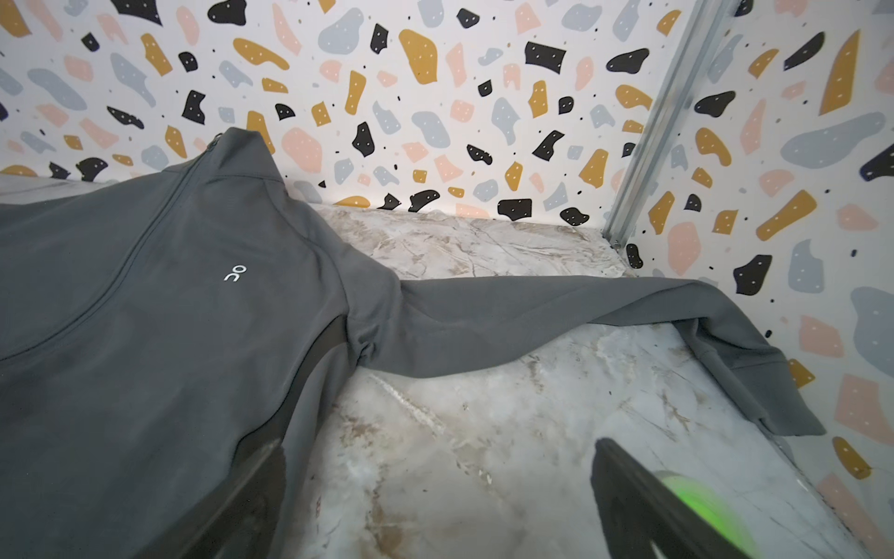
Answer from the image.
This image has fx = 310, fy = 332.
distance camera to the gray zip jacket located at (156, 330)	245 mm.
